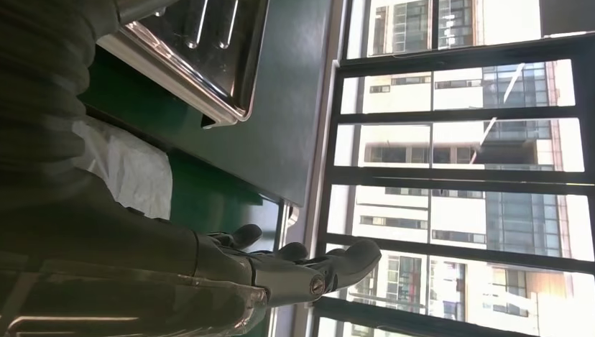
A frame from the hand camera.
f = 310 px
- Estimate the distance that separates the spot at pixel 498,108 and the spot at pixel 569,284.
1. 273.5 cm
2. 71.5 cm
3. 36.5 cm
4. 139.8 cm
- 4. 139.8 cm
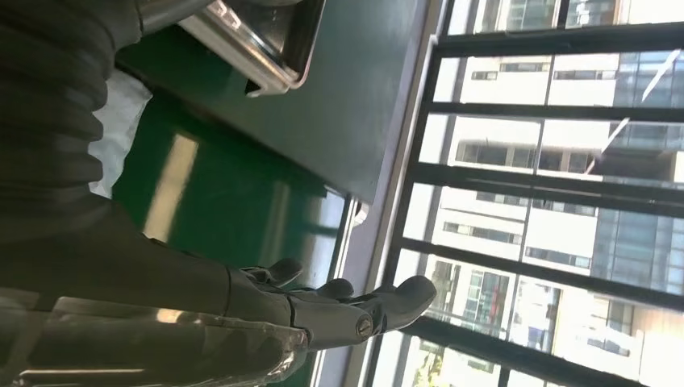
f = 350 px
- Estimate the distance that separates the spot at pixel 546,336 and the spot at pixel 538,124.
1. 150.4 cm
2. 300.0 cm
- 1. 150.4 cm
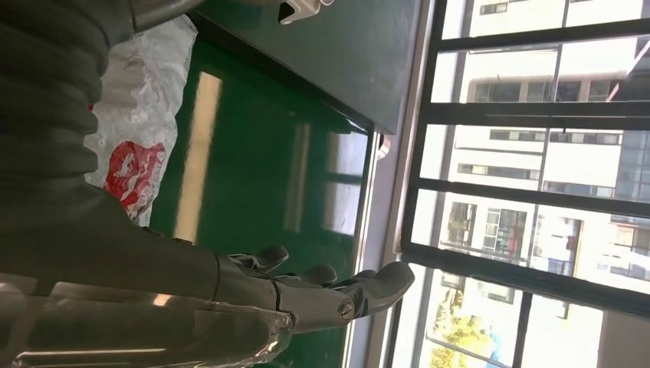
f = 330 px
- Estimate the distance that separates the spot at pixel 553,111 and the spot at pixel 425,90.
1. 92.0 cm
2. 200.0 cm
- 1. 92.0 cm
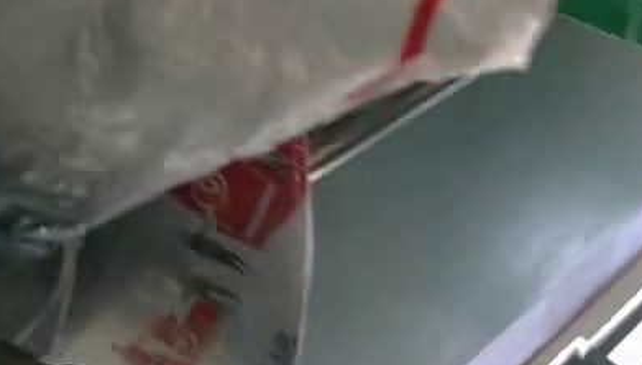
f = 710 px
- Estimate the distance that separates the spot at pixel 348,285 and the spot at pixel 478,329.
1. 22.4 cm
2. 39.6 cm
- 1. 22.4 cm
